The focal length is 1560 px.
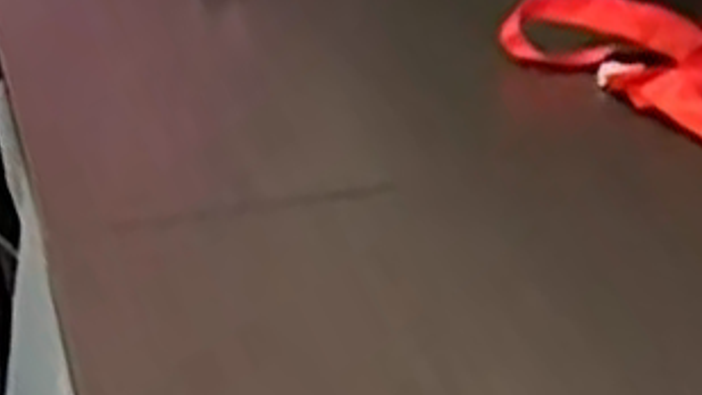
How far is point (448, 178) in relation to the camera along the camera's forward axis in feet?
2.322

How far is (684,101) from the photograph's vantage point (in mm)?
545

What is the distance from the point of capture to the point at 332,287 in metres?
0.749

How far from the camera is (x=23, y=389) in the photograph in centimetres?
142.4

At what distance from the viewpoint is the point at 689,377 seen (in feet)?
1.333

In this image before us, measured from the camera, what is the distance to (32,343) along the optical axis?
54.35 inches
